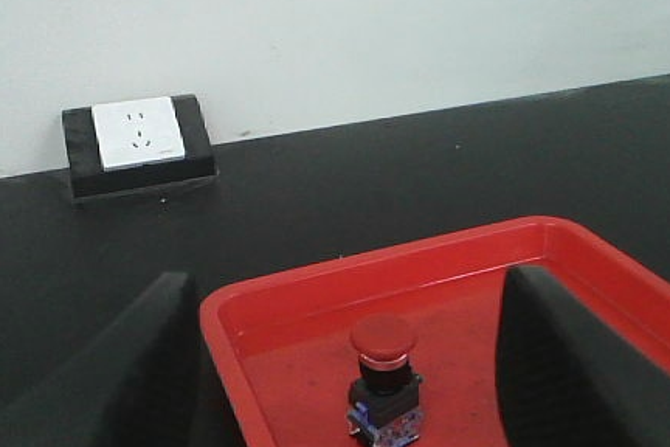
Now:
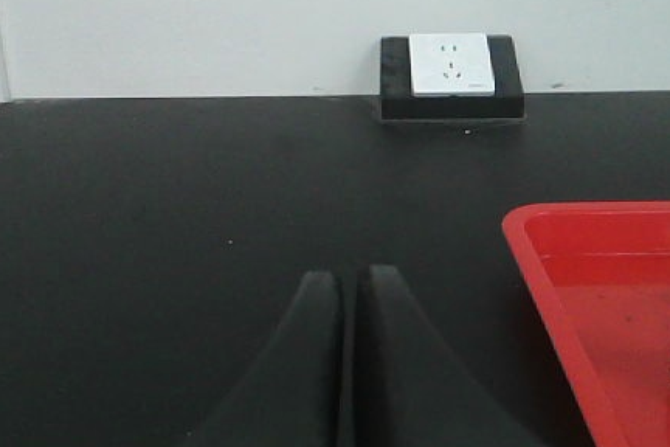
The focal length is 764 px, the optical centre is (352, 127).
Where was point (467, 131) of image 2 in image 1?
[162, 199]
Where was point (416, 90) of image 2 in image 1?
[106, 165]
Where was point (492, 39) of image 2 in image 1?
[177, 100]
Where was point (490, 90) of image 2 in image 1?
[180, 154]
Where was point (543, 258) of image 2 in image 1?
[238, 335]
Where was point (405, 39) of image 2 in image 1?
[88, 111]
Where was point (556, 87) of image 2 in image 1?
[244, 135]
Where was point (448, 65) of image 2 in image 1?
[137, 135]
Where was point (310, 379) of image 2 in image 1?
on the gripper
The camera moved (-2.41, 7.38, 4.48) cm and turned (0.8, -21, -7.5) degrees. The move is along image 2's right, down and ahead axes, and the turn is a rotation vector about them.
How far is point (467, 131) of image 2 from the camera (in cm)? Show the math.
In image 1: (162, 199)
Lens distortion: small
Corrected for the turn = (162, 199) rotated by (-0.8, 21, 7.5) degrees = (437, 201)
Disparity in y = 201 - 131 = 70 px
Pixels from centre = 201 - 127 = 74 px
Depth = (focal length * move down - pixels from centre * move ahead) / disparity = (764 * 7.38 - 74 * 4.48) / 70 = (5638.32 - 331.52) / 70 = 5306.8 / 70 = 75.8 cm
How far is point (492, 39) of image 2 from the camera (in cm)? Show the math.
In image 1: (177, 100)
Lens distortion: small
Corrected for the turn = (177, 100) rotated by (-0.8, 21, 7.5) degrees = (464, 107)
Disparity in y = 107 - 39 = 68 px
Pixels from centre = 107 - 127 = -20 px
Depth = (focal length * move down - pixels from centre * move ahead) / disparity = (764 * 7.38 - (-20) * 4.48) / 68 = (5638.32 - (-89.6)) / 68 = 5727.92 / 68 = 84.2 cm
